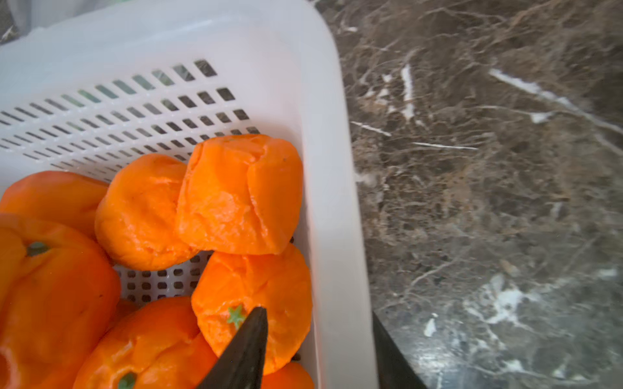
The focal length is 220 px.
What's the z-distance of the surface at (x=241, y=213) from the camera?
10 centimeters

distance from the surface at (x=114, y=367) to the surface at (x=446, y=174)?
21 centimeters

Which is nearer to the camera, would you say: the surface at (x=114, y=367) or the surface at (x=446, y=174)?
The surface at (x=114, y=367)

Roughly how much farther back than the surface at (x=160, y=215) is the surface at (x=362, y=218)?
5 centimeters

